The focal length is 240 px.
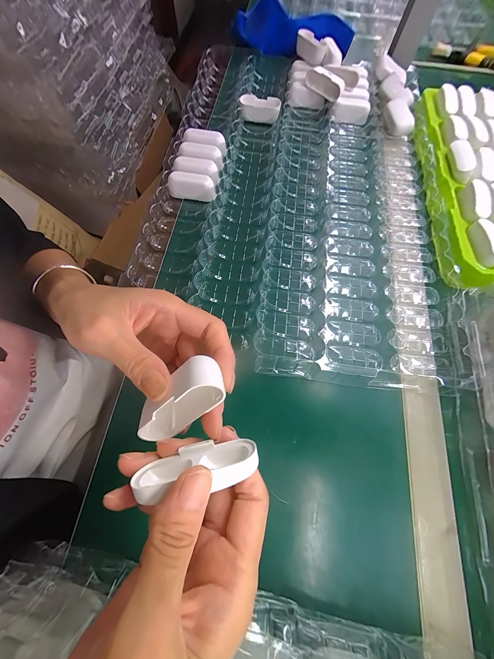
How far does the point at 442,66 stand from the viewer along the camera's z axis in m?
0.515

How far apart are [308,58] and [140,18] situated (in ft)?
2.178

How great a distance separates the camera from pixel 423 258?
1.049ft

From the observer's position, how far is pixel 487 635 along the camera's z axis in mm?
206

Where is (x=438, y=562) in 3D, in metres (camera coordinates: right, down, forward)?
(0.172, 0.210, 0.218)

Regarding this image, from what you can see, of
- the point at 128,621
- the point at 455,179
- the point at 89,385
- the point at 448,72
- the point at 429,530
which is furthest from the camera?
the point at 448,72

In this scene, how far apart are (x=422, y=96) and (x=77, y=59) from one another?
711 millimetres

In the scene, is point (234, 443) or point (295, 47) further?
point (295, 47)

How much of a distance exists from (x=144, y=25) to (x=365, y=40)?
2.186 ft

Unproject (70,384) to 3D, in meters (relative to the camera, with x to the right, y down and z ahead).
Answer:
(-0.207, 0.065, 0.284)

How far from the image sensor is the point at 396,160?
39.1 centimetres

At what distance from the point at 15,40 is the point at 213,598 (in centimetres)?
82.0

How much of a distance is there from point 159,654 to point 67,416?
0.260m

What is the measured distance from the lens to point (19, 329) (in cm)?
21.1

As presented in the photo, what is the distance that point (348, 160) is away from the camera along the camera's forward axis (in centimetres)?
38.6

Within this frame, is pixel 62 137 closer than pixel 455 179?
No

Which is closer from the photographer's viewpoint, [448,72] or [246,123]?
[246,123]

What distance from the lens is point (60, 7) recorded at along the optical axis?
47.1 centimetres

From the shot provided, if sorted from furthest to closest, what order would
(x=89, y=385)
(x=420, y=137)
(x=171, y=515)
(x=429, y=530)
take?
(x=420, y=137) > (x=89, y=385) > (x=429, y=530) > (x=171, y=515)

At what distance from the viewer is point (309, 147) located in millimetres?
397

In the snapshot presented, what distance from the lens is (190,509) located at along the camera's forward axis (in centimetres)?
10.8

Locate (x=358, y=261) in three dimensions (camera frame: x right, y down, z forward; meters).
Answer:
(0.147, -0.089, 0.317)

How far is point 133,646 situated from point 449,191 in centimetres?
52.0
